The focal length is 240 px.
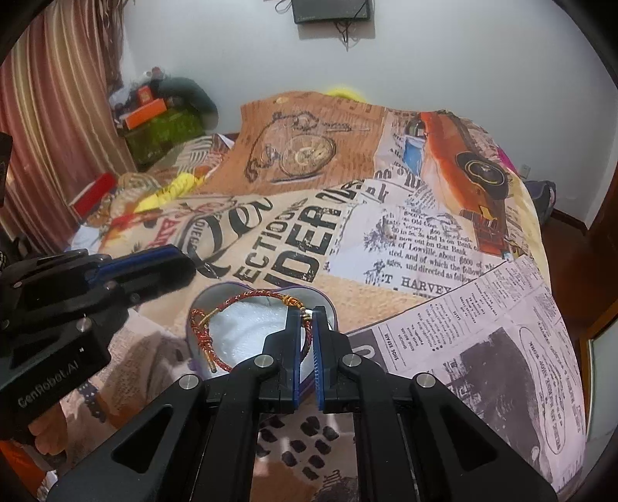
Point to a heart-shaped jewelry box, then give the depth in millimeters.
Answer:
(216, 299), 159 millimeters

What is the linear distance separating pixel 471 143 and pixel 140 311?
2.483 feet

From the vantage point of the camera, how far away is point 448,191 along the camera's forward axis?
40.7cm

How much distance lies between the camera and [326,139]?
1.655 feet

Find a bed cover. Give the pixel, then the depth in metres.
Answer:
(406, 247), 0.216 metres

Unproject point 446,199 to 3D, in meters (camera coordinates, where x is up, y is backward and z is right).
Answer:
(0.107, -0.392, 0.282)

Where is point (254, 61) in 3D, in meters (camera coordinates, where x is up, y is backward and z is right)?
(1.192, -1.092, -0.284)

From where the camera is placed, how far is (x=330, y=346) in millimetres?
88

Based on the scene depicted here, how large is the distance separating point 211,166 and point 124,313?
0.935m

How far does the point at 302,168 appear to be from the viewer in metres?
0.487

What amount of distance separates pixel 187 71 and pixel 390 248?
6.171 ft

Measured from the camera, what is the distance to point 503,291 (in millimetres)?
165

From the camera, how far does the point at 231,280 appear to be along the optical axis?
0.212 meters

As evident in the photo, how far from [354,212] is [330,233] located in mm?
38

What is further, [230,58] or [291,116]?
[230,58]

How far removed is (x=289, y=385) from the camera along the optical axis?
0.070 metres

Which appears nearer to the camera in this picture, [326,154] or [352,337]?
[352,337]

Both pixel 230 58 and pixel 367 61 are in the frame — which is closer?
pixel 367 61

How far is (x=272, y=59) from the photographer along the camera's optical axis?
41.73 inches
